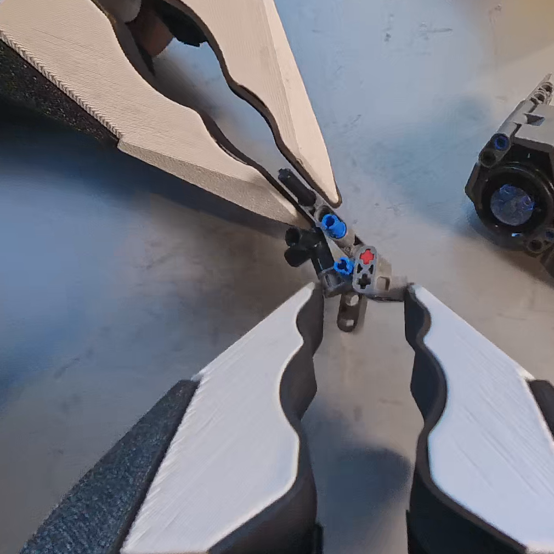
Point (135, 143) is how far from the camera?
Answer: 15.3 cm
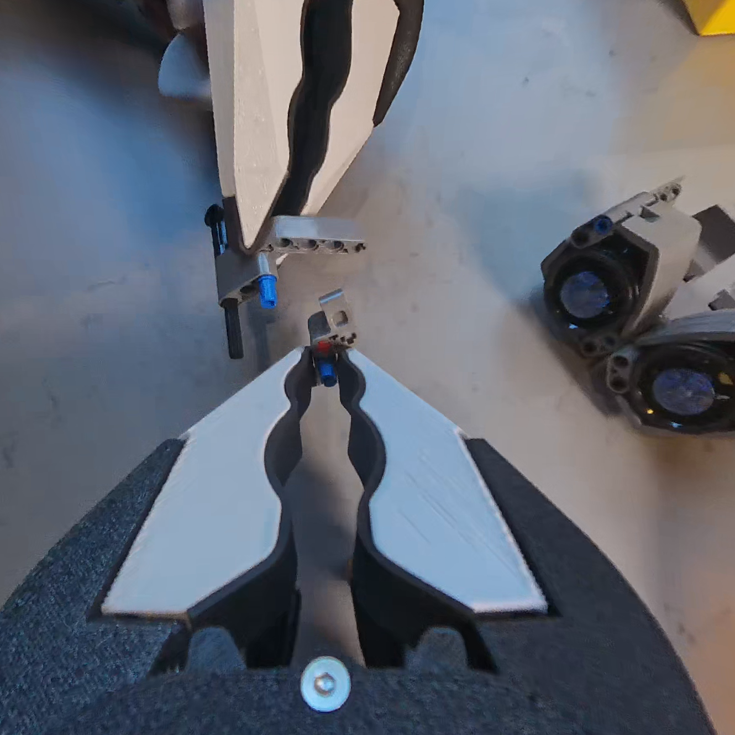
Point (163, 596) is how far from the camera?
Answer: 6.0 cm
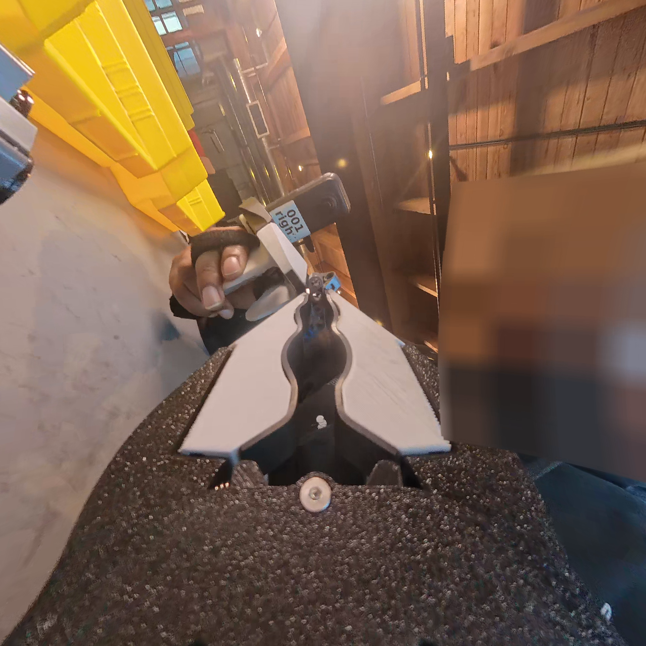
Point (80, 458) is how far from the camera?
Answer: 10.7 cm
